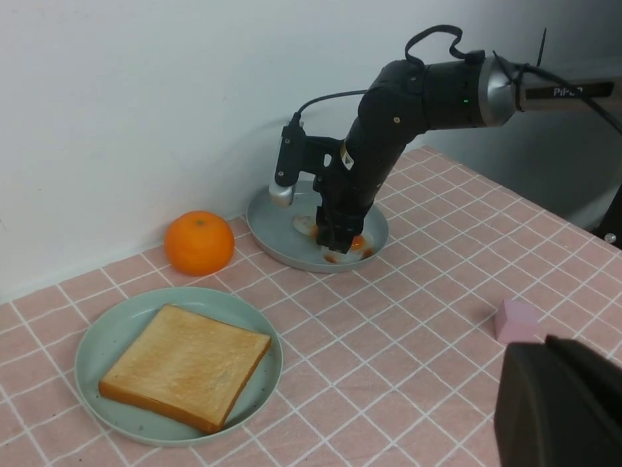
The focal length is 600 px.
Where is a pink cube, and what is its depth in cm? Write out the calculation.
Pixel: (517, 319)
Edge pixels: (495, 321), (537, 321)
Apparent size = 537 - 495 = 42 px
Real size ≈ 4.4 cm
Distance = focal length * real size / apparent size = 600 * 4.4 / 42 = 62.9 cm
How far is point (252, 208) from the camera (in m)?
0.777
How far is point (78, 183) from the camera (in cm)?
60.3
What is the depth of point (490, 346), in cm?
65.6
